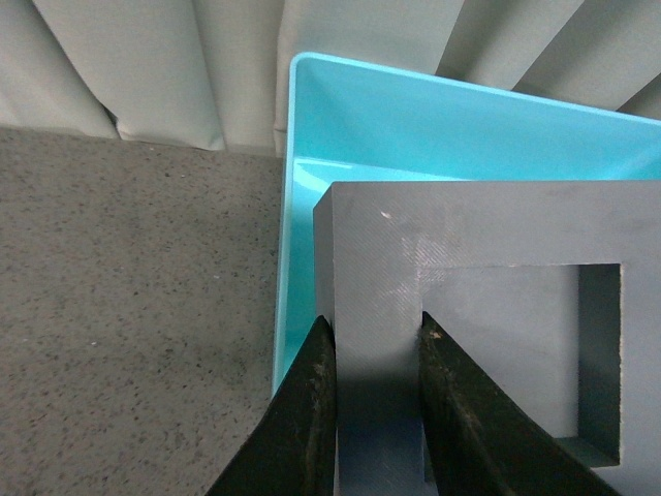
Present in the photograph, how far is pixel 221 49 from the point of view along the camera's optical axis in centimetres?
26.5

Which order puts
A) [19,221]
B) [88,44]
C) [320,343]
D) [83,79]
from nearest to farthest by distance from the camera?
[320,343]
[88,44]
[83,79]
[19,221]

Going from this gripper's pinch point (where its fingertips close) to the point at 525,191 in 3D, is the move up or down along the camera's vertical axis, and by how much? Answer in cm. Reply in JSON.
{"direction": "up", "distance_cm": 3.3}

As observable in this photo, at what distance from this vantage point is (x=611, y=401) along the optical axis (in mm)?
102

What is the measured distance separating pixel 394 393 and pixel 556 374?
0.168 ft

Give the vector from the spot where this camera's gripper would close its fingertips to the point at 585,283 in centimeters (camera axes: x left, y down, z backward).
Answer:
(-5.7, -1.1, -0.7)

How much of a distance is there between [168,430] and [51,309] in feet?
0.359

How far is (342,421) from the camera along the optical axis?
8.8 centimetres

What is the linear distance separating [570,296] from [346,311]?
6.5 centimetres

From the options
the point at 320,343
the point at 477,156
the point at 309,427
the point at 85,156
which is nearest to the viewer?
the point at 309,427

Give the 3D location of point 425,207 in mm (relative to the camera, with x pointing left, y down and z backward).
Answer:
(-21, -11, -92)

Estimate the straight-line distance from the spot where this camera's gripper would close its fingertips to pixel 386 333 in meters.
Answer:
0.012

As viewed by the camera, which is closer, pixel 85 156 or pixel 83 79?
pixel 83 79

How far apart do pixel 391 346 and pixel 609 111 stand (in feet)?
1.188

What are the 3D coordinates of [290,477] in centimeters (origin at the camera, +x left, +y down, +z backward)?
(0.5, 3.1, -5.7)

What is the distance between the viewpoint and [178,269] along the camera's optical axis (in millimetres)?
294

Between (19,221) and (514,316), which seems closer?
(514,316)

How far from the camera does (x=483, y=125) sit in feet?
1.033

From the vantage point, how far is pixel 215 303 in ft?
0.954

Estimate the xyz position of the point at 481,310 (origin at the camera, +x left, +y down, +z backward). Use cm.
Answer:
(-4.0, 1.5, -10.8)

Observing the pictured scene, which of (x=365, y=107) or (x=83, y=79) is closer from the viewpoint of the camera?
(x=83, y=79)

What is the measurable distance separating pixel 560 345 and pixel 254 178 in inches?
10.79

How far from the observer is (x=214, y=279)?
29.7 cm

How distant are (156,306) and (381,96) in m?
0.212

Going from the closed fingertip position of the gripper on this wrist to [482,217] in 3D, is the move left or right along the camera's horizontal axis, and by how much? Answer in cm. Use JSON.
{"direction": "right", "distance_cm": 2.5}

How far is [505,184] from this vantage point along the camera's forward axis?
9.5cm

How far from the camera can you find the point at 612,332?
101mm
